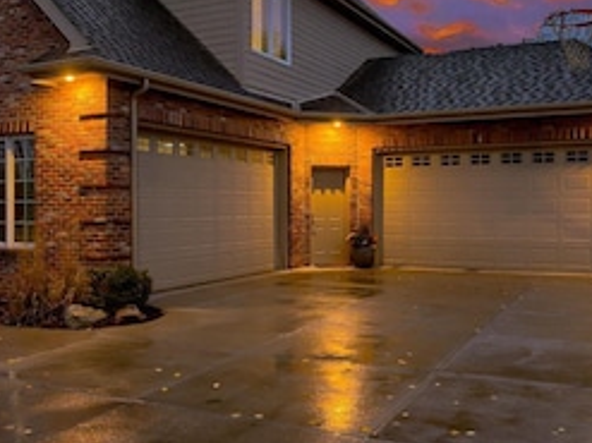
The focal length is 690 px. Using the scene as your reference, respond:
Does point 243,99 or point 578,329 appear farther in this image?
point 243,99

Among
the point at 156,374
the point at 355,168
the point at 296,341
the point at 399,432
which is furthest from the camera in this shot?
the point at 355,168

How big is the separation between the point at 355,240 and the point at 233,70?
493 centimetres

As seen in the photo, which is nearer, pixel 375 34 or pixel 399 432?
pixel 399 432

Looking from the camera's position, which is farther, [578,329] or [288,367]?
[578,329]

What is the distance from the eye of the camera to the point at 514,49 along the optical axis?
1816 centimetres

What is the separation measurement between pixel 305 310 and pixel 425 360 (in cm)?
334

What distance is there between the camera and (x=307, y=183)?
1641 centimetres

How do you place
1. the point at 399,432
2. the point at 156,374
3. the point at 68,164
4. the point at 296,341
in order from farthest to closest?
the point at 68,164 > the point at 296,341 > the point at 156,374 > the point at 399,432

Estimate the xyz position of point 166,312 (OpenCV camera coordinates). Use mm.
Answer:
(-1973, 1352, 10183)

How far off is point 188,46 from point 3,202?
492 cm

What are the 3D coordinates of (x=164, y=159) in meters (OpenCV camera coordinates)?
(-2.38, -1.11, 12.05)

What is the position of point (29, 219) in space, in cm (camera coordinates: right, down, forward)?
(-452, -4, 1124)

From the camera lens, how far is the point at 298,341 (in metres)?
8.14

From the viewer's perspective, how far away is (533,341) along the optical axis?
27.3ft

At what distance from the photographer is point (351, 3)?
58.6 feet

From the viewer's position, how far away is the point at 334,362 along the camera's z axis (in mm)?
7106

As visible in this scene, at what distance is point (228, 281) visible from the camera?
13.8m

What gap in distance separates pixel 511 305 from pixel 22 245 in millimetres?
7897

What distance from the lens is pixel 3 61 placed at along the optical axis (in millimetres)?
11088

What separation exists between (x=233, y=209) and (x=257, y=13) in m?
4.27

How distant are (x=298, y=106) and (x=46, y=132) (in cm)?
679

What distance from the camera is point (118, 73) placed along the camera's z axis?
10323 mm
